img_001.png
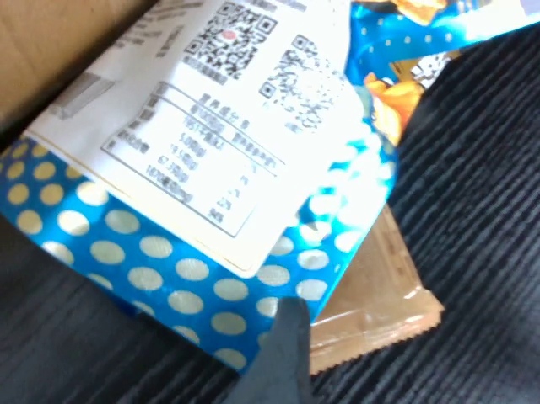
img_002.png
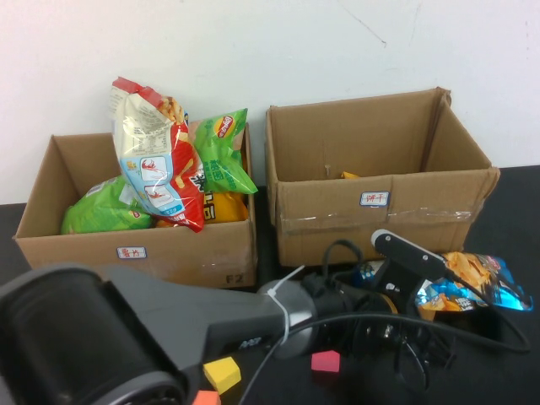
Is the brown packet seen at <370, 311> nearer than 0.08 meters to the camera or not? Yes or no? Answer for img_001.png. no
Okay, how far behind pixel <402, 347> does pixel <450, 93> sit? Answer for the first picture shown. 0.033 meters
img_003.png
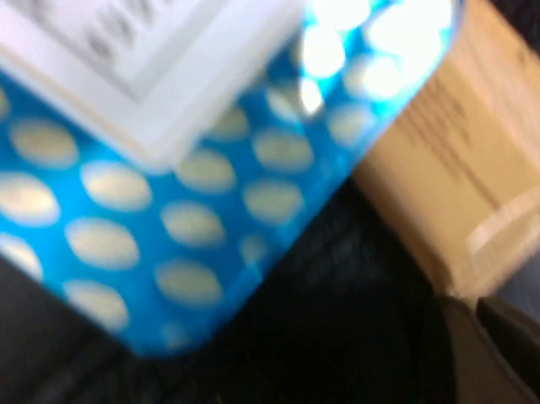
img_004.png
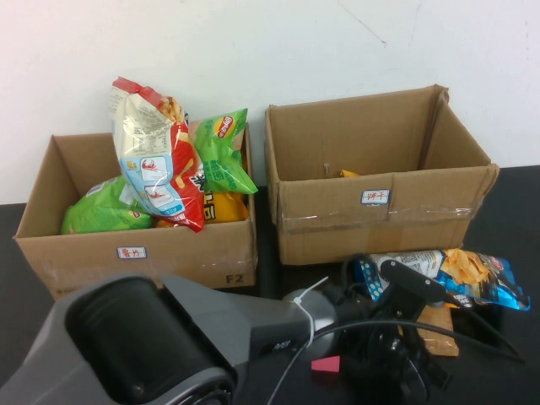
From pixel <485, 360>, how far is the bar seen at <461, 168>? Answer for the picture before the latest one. 0.041 meters
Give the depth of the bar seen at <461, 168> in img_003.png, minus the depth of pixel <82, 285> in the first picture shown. -0.063 meters
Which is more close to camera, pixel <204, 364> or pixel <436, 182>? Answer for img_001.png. pixel <204, 364>
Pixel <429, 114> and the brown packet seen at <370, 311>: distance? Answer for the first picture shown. 0.083 meters
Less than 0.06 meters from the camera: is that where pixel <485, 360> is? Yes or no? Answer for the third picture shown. no
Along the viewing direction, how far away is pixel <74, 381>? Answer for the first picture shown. 0.159 meters
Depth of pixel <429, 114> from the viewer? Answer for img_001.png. 0.202 meters
